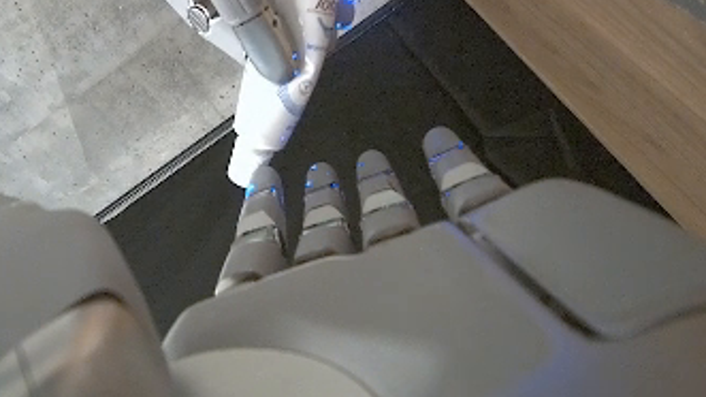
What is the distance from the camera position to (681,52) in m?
0.389

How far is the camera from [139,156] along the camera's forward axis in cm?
103.1

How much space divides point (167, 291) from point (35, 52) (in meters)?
0.505

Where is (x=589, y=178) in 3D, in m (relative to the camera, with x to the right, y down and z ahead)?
(0.253, -0.026, 0.615)

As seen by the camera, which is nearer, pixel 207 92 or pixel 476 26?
pixel 476 26

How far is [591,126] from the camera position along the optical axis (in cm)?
61.5

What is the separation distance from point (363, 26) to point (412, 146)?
313 millimetres

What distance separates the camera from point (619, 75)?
1.599 ft

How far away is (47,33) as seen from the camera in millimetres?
783

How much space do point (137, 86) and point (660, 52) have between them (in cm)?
84.9

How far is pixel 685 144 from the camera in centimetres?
45.6

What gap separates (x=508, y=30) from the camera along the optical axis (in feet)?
2.285

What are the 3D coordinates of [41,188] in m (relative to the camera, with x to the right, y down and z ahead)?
(-0.743, -0.015, 1.004)

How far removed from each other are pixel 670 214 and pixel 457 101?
288mm

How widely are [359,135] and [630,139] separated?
1.197ft

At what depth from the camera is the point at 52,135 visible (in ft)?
3.022

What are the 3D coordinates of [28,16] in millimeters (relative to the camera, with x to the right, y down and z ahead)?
(-602, -312, 750)

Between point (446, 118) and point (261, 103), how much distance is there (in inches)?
22.23

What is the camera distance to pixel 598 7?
0.454 meters
